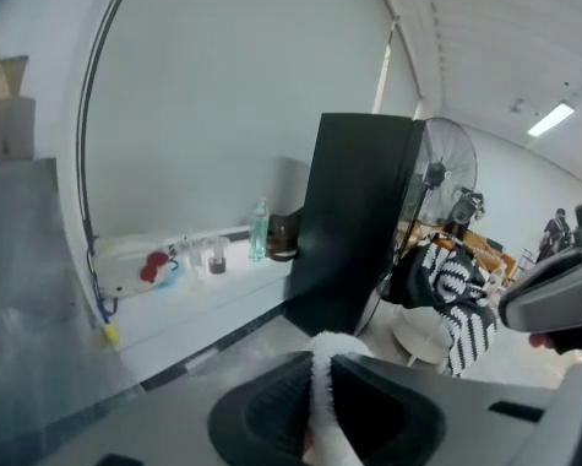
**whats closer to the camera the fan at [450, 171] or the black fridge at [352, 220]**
black fridge

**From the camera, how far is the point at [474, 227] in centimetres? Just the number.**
271.8

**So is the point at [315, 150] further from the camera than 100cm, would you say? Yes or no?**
No

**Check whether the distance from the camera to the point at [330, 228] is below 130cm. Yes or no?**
Yes

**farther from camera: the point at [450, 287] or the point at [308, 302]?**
point at [308, 302]

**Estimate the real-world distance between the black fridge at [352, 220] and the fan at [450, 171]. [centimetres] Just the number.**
111.6

